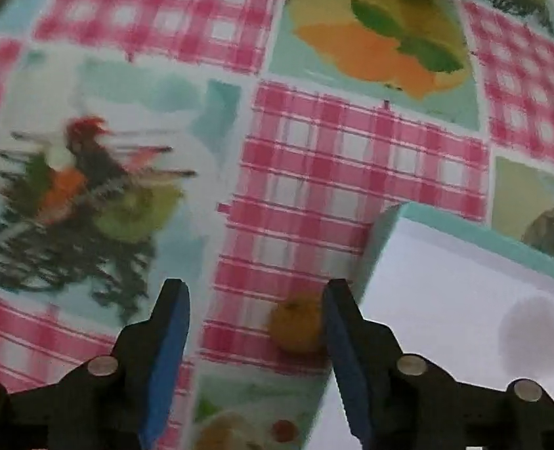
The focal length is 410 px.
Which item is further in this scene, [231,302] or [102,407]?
[231,302]

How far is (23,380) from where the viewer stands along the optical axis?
133 mm

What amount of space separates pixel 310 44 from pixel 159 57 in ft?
0.243

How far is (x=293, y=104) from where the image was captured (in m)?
0.175

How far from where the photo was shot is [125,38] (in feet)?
0.556

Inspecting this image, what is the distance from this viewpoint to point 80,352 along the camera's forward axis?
141mm

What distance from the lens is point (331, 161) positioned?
0.173m

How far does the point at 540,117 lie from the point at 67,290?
10.46 inches

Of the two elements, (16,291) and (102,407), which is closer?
(102,407)

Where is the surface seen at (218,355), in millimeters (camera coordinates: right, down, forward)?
(-22, 51, 151)

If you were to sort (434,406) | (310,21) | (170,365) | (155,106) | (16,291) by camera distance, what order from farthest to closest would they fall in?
(310,21), (155,106), (16,291), (170,365), (434,406)

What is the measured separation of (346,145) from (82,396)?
0.478 feet

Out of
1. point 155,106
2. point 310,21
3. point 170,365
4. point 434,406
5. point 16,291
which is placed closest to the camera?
point 434,406

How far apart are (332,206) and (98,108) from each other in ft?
0.369

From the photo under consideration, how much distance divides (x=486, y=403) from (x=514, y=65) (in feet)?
0.741

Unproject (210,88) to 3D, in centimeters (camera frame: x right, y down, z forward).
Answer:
(-3.0, -6.1, 17.1)

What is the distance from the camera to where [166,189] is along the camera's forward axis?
6.36 inches

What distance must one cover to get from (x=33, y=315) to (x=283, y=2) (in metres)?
0.192

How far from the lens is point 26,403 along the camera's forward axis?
0.065m

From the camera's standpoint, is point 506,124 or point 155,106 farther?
point 506,124

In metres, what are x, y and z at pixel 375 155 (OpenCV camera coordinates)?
(0.044, -0.031, 0.176)

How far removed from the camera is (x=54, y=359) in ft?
0.454

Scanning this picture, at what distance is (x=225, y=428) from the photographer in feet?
0.474
